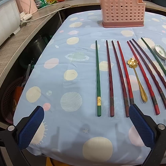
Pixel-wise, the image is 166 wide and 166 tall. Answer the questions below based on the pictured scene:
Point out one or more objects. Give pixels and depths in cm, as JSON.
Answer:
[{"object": "green chopstick", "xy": [98, 78], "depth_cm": 23.7}, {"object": "spotted blue tablecloth", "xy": [54, 103], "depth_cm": 22.0}, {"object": "white ceramic spoon", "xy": [165, 55], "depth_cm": 23.1}, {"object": "wooden counter", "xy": [5, 60], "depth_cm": 24.8}, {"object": "gold flower-shaped spoon", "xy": [137, 76], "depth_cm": 22.0}, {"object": "pink perforated holder", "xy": [122, 10], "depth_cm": 29.8}]

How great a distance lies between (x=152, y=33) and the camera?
0.993ft

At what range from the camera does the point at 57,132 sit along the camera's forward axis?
18.3 cm

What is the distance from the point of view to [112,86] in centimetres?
21.5

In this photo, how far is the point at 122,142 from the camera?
15.2 cm

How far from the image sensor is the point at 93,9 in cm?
58.3

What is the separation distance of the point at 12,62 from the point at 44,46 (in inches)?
15.55

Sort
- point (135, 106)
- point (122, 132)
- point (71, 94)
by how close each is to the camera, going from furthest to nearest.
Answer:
point (71, 94), point (122, 132), point (135, 106)

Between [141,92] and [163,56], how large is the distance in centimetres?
14.4

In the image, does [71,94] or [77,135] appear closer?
[77,135]

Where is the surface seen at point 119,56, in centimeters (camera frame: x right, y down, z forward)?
(10.2, -7.1, 26.5)

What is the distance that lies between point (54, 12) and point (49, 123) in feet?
1.64

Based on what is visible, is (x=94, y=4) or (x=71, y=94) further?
(x=94, y=4)

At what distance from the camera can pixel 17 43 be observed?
0.969 feet

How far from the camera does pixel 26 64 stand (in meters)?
0.58

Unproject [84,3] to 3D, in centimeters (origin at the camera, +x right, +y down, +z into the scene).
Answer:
(0.9, -54.2, 55.5)

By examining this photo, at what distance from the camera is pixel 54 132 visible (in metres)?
0.18

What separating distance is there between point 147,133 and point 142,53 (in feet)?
0.85
